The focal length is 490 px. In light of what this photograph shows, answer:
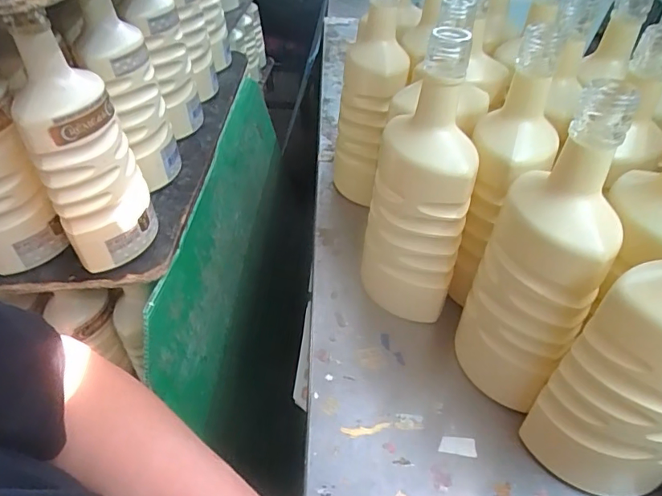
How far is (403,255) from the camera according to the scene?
42.4 centimetres

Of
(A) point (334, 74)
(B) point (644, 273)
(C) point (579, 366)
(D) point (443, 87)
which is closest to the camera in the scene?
(B) point (644, 273)

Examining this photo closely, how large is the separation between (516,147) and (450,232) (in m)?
0.083

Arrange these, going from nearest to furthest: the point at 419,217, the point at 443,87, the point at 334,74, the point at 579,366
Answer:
the point at 579,366
the point at 443,87
the point at 419,217
the point at 334,74

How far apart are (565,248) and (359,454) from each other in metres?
0.214

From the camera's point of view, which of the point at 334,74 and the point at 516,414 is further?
the point at 334,74

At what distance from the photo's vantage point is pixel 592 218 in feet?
0.983

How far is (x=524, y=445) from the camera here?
0.381 metres

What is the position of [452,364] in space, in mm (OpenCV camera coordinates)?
(108, 104, 435)

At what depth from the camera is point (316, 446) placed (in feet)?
1.249

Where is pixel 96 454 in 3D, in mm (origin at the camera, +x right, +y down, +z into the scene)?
(-131, 115, 271)

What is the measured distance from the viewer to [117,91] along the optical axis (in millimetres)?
500

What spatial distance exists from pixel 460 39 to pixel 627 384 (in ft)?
0.786

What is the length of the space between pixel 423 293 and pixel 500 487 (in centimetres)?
16.5

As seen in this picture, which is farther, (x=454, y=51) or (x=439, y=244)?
(x=439, y=244)

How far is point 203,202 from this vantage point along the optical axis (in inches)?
23.62

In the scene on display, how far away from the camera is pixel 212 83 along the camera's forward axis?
718mm

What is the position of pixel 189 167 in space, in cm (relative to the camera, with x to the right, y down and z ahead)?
(-18.1, -10.3, 62.3)

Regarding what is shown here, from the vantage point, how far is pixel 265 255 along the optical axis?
0.794 m

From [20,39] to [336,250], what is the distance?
338 millimetres

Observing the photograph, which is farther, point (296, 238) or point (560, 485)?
point (296, 238)

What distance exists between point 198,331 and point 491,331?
0.348 meters

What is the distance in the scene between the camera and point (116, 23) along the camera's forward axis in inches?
18.79
